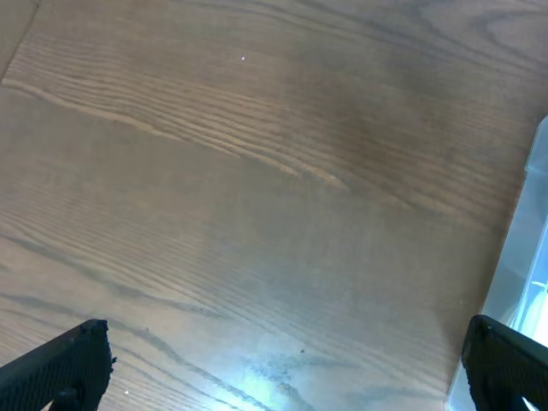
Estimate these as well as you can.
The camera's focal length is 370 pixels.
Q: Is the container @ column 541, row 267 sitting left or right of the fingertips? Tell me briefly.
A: The container @ column 541, row 267 lies to the gripper's right.
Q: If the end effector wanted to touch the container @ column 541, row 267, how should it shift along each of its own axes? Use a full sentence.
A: Go 19.1 cm to the right, 8.5 cm down and 14.8 cm forward.
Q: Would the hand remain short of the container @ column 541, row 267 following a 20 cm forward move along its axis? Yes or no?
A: No
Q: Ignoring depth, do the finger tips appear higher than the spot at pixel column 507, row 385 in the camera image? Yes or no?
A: Yes.
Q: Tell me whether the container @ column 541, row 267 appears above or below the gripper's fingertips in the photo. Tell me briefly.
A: The container @ column 541, row 267 appears above the gripper's fingertips in the photo.
